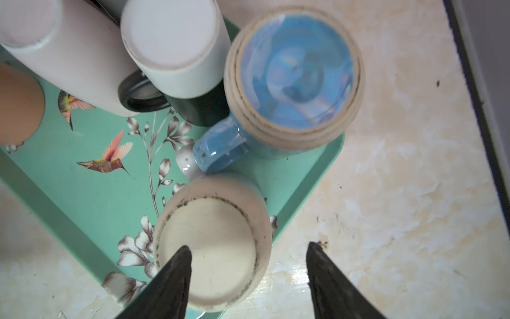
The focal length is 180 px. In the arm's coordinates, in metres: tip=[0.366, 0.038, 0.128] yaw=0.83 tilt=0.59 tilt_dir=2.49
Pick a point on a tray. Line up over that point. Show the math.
Tray: pixel (98, 209)
Spot straight below the gripper: (247, 240)
Error right in the picture ≈ -0.187 m
Error up in the picture ≈ 0.001 m
Picture right, in the arm's axes = (cos(yaw), sin(yaw)) = (cos(0.83), sin(0.83)) = (0.675, 0.738)
Picture up, in the arm's axes = (-sin(yaw), cos(yaw)) = (-0.738, 0.675)
Move = error right × picture right + error up × picture up = -0.187 × (0.675, 0.738) + 0.001 × (-0.738, 0.675) = (-0.127, -0.137) m
New position = tip + move = (0.366, 0.038) + (-0.127, -0.137) = (0.239, -0.099) m
Length of the move = √((-0.127)² + (-0.137)²) = 0.187 m
Lined up already (within 0.02 m)? 0.187 ≥ 0.02, so no
